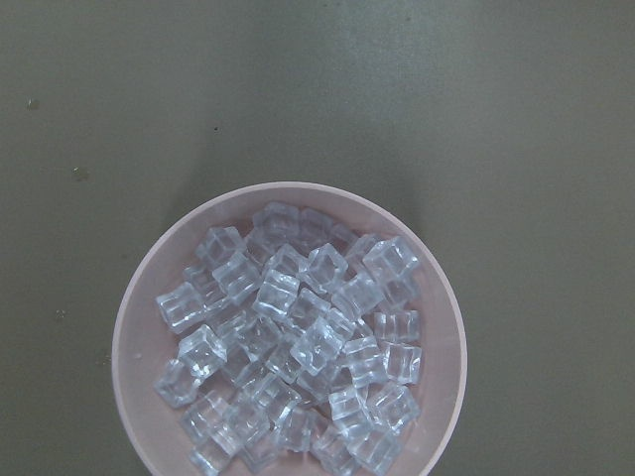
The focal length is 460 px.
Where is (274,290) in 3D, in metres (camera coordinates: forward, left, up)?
(0.288, 0.028, -0.034)

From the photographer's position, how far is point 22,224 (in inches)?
14.16

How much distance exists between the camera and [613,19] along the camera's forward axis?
35.5 cm

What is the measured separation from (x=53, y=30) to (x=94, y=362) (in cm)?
26.5

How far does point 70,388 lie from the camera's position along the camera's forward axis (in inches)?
13.93

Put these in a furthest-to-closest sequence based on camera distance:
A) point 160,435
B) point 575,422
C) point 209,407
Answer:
point 575,422 > point 209,407 > point 160,435

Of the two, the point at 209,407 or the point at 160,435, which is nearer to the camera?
the point at 160,435

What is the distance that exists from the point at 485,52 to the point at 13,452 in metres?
0.48

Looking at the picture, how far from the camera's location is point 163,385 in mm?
289

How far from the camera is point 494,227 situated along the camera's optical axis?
0.35 metres

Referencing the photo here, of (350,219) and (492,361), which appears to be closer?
(350,219)

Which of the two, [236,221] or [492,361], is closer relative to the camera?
[236,221]

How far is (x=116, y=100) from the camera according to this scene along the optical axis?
361 millimetres

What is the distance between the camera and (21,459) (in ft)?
1.16

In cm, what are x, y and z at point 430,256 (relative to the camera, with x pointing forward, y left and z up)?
(25.7, -6.2, -1.1)

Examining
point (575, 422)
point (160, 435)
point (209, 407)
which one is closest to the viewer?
point (160, 435)

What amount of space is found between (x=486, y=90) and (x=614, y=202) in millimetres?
130

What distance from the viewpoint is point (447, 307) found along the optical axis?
10.28 inches

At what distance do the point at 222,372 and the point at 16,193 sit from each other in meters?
0.22

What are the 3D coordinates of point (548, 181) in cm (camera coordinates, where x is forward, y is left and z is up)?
(35.1, -17.6, 4.2)

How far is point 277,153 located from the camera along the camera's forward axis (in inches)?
14.05

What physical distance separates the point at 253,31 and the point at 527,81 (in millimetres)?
217

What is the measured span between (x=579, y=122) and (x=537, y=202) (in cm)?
7.1
